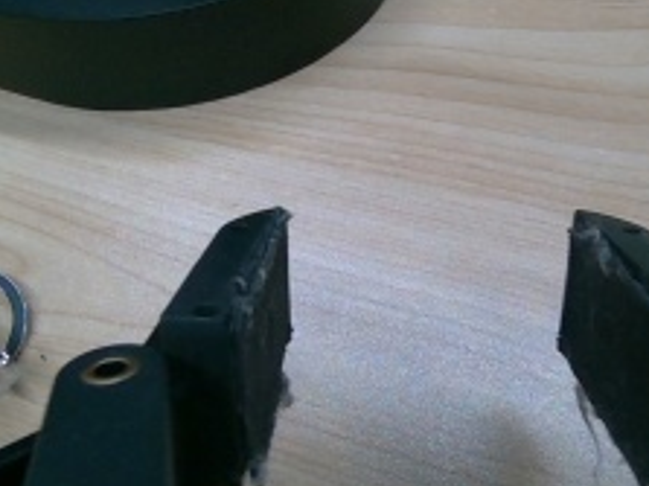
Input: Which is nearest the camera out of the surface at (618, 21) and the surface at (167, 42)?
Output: surface at (167, 42)
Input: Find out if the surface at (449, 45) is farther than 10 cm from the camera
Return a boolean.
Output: true
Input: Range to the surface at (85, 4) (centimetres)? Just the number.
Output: 20.3
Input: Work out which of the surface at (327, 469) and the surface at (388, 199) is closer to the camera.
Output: surface at (327, 469)
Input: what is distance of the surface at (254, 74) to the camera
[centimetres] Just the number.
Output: 17.3
